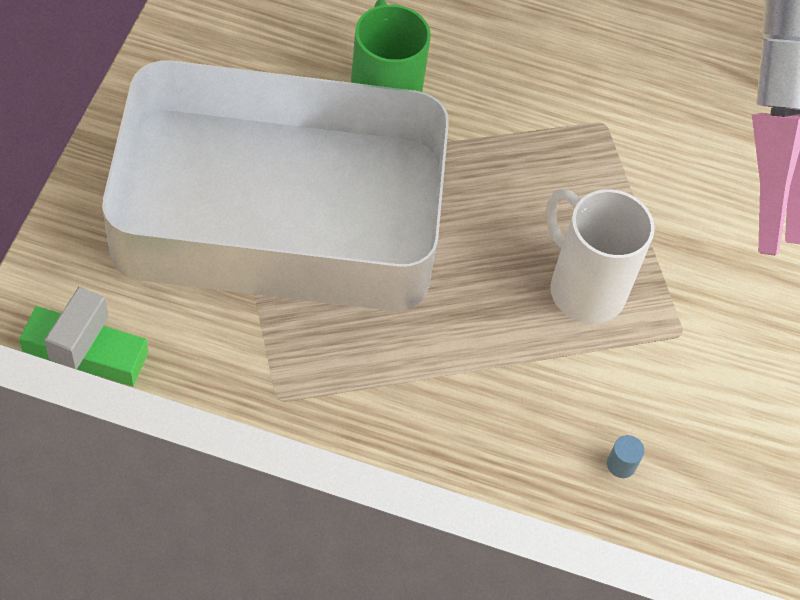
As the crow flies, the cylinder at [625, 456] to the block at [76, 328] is 0.48 meters.
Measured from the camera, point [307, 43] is 1.52 meters away.
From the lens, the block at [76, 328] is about 1.25 meters away.
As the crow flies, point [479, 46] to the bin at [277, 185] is 0.28 meters.
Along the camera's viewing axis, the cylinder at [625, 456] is 1.27 meters out.
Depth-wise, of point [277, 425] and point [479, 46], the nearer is point [277, 425].
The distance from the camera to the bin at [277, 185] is 1.42 meters.
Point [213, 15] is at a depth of 1.53 meters.
